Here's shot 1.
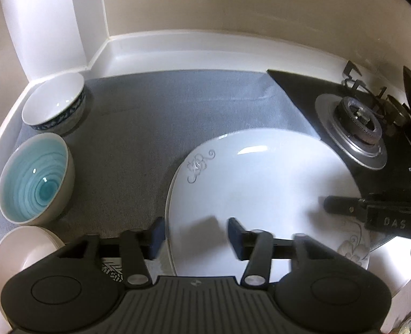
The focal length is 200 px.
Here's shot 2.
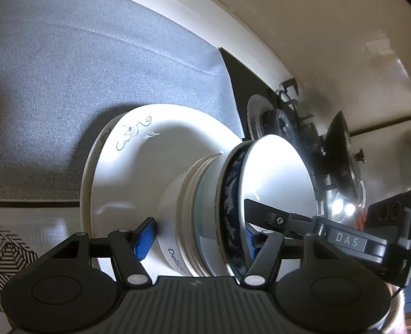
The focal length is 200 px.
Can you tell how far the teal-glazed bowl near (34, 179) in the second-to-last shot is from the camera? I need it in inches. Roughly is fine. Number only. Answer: 8
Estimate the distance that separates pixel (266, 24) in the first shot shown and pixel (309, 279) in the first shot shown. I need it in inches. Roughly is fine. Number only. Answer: 21
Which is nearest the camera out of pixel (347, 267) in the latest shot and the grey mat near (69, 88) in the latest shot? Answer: pixel (347, 267) in the latest shot
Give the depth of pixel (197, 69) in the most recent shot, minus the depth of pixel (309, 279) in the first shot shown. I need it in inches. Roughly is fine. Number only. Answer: 8
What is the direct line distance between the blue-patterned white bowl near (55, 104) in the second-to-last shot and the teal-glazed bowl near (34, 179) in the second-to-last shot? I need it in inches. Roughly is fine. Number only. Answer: 5
